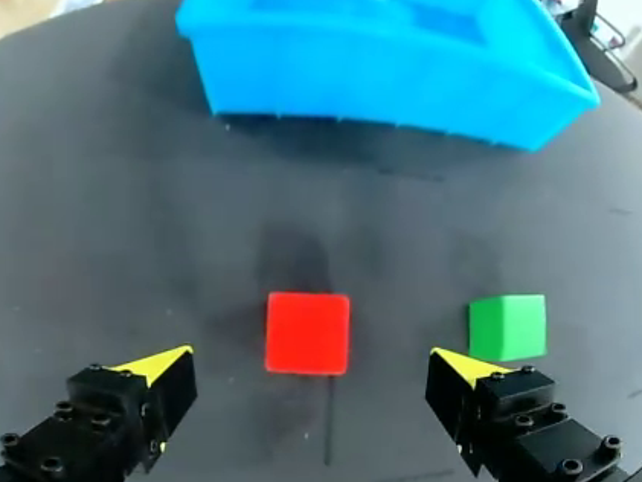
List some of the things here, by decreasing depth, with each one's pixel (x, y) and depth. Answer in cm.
- green cube: [502, 328]; 12.1 cm
- red cube: [307, 333]; 11.3 cm

